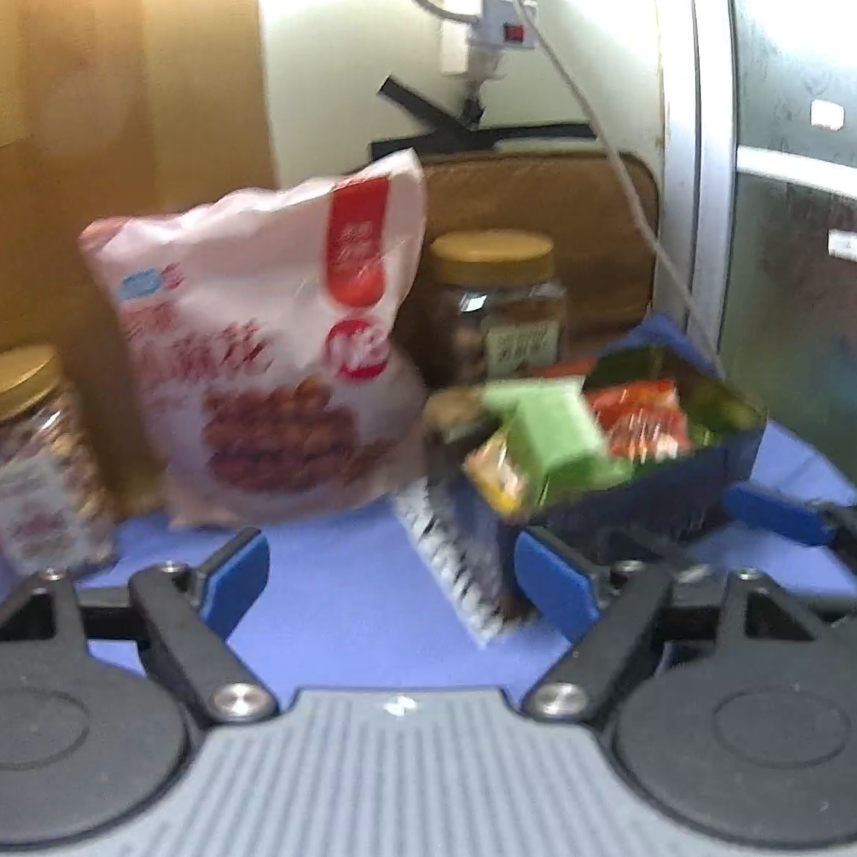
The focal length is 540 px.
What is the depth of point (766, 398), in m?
0.471
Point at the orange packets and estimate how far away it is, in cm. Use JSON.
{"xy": [641, 419], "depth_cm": 32.3}
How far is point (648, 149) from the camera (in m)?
0.483
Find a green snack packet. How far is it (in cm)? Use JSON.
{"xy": [558, 433], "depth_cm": 29.8}
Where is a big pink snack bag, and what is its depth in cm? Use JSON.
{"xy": [271, 357], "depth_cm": 33.8}
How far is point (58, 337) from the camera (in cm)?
34.8
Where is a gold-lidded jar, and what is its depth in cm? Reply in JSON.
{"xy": [28, 462], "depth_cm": 28.9}
